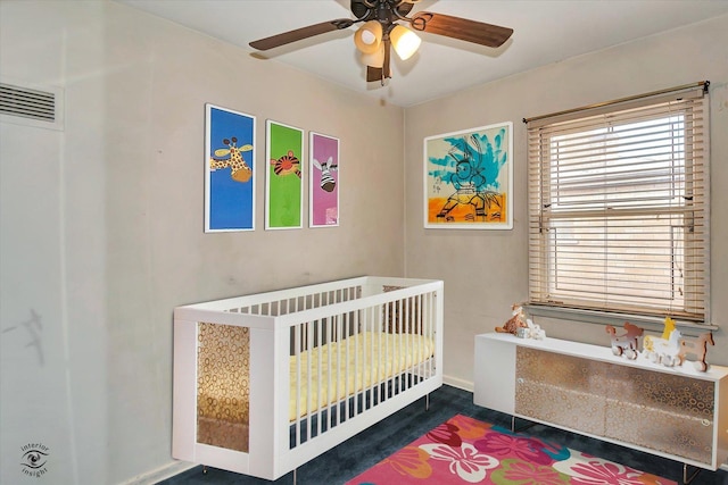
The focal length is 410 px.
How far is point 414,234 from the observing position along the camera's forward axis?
11.9 feet

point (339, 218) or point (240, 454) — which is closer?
point (240, 454)

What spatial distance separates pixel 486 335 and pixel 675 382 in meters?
1.01

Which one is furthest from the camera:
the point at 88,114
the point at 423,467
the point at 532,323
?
the point at 532,323

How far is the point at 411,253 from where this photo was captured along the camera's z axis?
3666 mm

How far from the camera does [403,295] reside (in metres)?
2.60

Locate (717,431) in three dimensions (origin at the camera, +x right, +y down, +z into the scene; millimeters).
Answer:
(1673, 895, 1964)

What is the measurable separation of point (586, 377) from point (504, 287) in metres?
0.85

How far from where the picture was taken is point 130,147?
1.99 meters

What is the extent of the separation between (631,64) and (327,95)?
1.93 meters

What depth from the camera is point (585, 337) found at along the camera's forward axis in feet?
8.72

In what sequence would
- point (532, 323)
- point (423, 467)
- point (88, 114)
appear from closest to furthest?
point (88, 114) → point (423, 467) → point (532, 323)

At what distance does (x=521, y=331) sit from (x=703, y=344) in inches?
35.9

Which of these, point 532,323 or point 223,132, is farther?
point 532,323

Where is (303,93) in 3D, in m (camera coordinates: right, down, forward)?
(-0.41, -1.01, 2.82)

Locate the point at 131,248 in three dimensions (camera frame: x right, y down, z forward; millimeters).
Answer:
(-1116, 27, 1989)

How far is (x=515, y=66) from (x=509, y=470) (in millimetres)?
2489

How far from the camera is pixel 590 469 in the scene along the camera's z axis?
7.12ft

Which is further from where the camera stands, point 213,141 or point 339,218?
point 339,218

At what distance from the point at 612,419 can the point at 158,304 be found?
2.48 metres

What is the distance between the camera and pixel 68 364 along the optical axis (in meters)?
1.79

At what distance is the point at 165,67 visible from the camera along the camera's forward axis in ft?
6.92

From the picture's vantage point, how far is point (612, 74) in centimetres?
254
